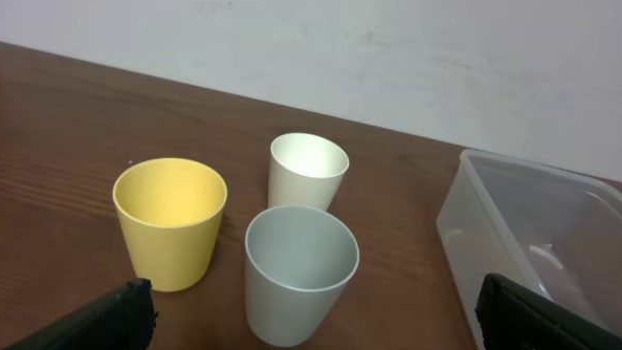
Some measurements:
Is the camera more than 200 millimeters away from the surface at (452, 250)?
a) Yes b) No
a)
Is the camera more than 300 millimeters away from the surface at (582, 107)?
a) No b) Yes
b)
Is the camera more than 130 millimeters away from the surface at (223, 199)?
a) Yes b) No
a)
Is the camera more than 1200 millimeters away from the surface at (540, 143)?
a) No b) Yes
a)
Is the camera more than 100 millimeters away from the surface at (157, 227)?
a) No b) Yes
b)
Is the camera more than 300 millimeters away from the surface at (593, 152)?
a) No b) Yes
b)
